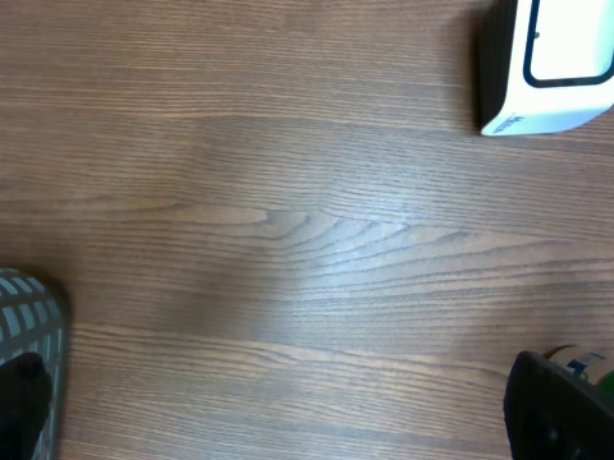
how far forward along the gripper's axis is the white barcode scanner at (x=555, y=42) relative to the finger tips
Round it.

approx. 27 cm

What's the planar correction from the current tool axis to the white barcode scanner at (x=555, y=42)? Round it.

right 23 cm, then up 6 cm

